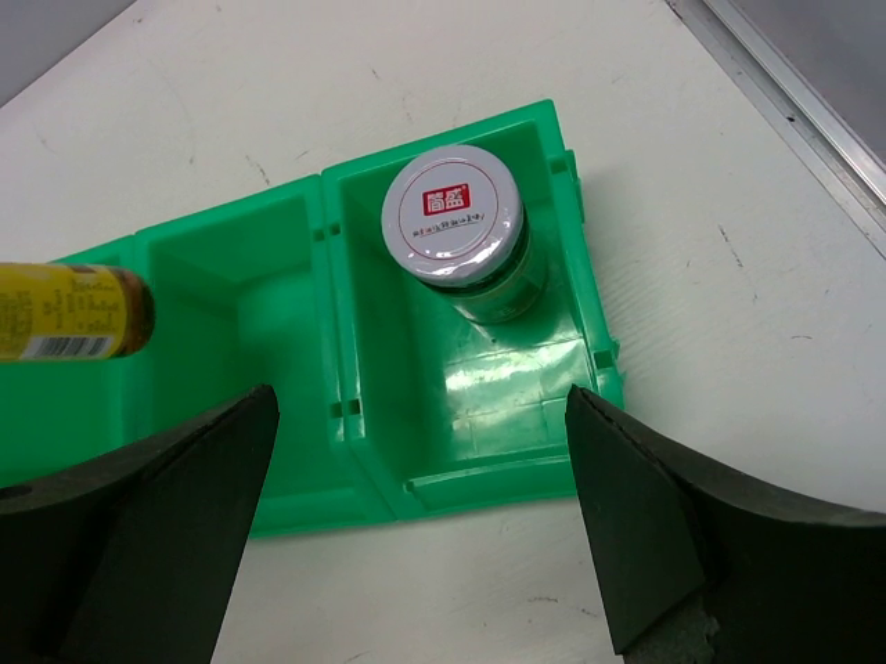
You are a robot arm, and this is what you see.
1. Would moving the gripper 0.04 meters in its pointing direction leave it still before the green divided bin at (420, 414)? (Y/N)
Y
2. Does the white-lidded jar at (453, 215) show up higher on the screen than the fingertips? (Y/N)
Y
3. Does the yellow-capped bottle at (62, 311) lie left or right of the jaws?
left
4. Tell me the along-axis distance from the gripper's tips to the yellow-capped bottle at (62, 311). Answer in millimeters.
63 millimeters
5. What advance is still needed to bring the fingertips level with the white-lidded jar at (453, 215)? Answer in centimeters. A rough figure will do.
10 centimeters
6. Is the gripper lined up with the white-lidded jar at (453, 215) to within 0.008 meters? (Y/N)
N
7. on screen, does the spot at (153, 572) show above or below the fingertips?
below
